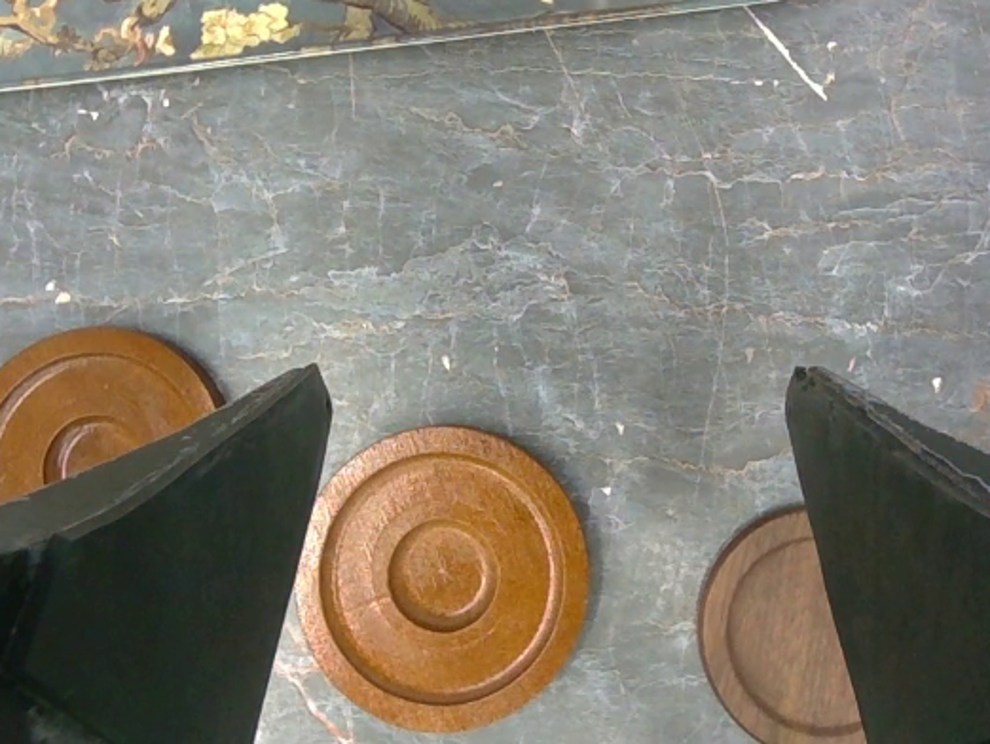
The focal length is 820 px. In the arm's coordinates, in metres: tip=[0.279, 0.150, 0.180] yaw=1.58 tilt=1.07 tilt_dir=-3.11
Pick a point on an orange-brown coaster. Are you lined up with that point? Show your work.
Orange-brown coaster: pixel (101, 391)
Going straight down, the gripper lands at: (578, 413)
Error right in the image ≈ -0.186 m
Error up in the image ≈ 0.009 m
Image right, in the arm's axes = (cos(yaw), sin(yaw)) = (cos(1.58), sin(1.58)) = (-0.009, 1.000)
Image up, in the arm's axes = (-sin(yaw), cos(yaw)) = (-1.000, -0.009)
Move = error right × image right + error up × image up = -0.186 × (-0.009, 1.000) + 0.009 × (-1.000, -0.009) = (-0.007, -0.186) m
Target = tip + move = (0.279, 0.150) + (-0.007, -0.186) = (0.272, -0.036) m
Length of the move = √((-0.007)² + (-0.186)²) = 0.186 m
Lined up (within 0.02 m)? 0.186 ≥ 0.02, so no
